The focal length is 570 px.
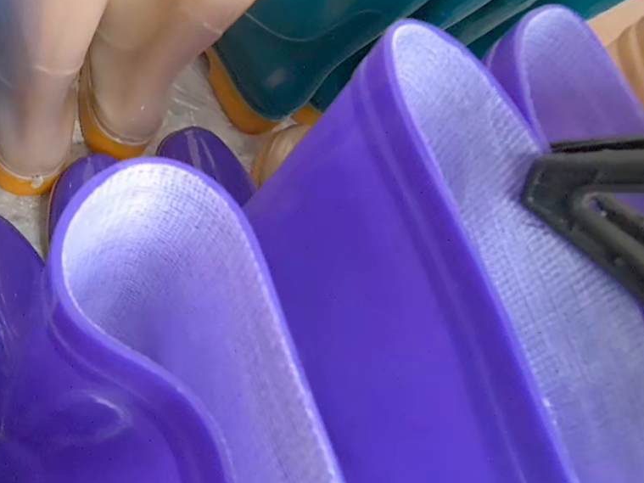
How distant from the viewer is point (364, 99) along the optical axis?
0.181 meters

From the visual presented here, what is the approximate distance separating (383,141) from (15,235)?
0.819 feet

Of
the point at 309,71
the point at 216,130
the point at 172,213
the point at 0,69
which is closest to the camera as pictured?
the point at 172,213

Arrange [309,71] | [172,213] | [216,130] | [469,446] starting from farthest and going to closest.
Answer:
[216,130], [309,71], [469,446], [172,213]

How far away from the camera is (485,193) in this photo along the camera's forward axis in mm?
192

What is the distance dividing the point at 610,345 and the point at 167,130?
0.344 metres

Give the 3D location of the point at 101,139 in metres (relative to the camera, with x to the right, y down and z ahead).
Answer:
(-0.152, -0.068, 0.379)

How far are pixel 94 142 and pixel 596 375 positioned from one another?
0.313 meters

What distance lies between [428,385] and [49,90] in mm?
221

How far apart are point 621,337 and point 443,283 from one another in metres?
0.061

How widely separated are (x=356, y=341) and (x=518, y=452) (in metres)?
0.050

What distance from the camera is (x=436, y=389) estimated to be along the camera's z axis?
0.180m

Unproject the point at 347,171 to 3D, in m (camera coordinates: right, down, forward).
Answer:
(0.005, -0.020, 0.186)

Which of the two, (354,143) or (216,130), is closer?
(354,143)

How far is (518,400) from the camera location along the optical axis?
0.534 ft

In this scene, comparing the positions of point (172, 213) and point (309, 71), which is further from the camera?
point (309, 71)

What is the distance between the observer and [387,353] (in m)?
0.188

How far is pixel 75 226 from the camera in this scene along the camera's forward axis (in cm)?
10.8

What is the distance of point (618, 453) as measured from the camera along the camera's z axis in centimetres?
19.5

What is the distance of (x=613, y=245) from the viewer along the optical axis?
20.0 cm

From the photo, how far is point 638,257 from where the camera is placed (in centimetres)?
20.1

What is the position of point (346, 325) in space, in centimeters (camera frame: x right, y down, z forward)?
(0.6, 2.6, 19.7)
